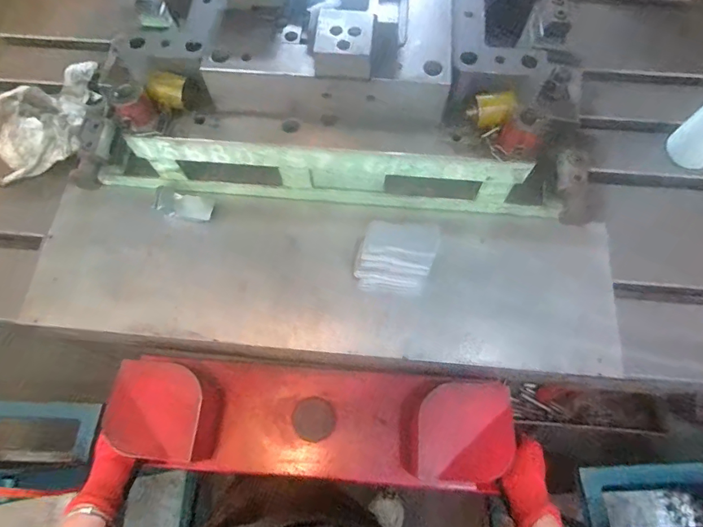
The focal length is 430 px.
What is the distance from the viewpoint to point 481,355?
57.0 centimetres

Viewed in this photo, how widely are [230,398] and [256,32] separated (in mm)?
488

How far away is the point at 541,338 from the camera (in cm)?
56.6

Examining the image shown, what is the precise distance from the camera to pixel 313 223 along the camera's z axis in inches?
24.13

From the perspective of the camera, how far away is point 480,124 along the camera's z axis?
1.687 feet

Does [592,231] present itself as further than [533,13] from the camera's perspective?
No

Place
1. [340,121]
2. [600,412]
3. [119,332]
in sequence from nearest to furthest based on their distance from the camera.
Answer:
[340,121], [119,332], [600,412]

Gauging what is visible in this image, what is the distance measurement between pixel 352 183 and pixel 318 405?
32.6 centimetres

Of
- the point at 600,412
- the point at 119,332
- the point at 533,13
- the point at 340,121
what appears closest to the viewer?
the point at 340,121

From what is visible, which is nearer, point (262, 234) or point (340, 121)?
point (340, 121)

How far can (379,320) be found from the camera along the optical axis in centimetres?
56.6

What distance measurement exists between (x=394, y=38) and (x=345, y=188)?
19.7cm

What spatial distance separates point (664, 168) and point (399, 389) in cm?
52.3

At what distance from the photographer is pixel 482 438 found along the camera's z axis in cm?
54.6

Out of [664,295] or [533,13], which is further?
[533,13]

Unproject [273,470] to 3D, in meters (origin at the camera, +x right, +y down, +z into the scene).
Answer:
(-0.107, 0.286, 0.596)

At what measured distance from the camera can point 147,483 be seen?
3.770 feet

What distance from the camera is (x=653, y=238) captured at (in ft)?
2.12

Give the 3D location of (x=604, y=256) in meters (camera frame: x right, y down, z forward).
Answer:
(0.350, -0.010, 0.600)

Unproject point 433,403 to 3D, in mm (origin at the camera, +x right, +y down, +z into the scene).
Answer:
(108, 185, 570)

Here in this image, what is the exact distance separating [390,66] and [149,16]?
1.606 feet

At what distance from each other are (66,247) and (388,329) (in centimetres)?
46.0

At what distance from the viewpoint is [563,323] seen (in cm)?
56.4
